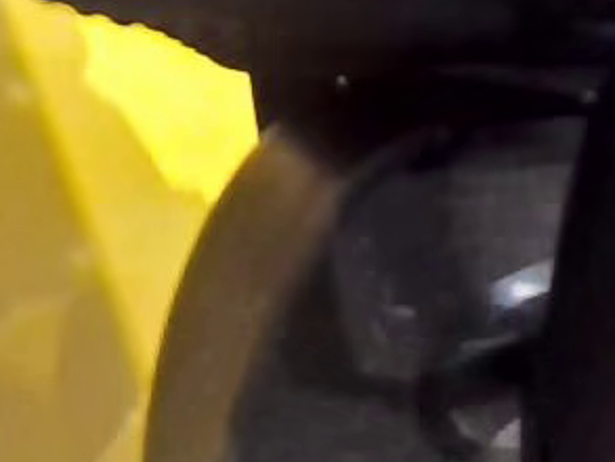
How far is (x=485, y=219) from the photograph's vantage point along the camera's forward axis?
0.244ft

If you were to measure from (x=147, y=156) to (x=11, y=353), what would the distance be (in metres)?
0.078

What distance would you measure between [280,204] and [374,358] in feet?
0.077

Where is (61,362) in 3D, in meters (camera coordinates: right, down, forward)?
(-0.060, 0.033, 0.180)

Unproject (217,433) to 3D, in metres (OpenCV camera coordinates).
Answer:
(-0.010, 0.023, 0.076)

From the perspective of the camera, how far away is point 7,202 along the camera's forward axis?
0.570ft

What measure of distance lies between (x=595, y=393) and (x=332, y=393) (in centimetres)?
3.4

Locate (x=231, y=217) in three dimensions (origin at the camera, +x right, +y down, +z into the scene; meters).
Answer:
(-0.008, -0.002, 0.079)

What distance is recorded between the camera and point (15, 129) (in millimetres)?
180

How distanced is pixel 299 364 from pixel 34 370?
115 millimetres

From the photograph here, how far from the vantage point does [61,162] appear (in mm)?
192

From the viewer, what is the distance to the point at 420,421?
86 mm

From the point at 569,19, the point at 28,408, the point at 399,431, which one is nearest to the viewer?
the point at 569,19

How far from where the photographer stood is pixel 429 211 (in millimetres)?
73

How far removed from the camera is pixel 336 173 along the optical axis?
68 mm

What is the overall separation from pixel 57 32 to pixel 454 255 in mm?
162

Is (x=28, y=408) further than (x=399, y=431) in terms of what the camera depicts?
Yes

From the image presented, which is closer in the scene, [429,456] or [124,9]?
[124,9]

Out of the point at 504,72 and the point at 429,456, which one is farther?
the point at 429,456

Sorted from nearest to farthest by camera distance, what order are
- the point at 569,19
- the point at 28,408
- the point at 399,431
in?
the point at 569,19, the point at 399,431, the point at 28,408

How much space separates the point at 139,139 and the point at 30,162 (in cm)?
4.3

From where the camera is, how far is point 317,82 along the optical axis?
0.241 feet

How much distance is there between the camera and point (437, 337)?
8.1cm
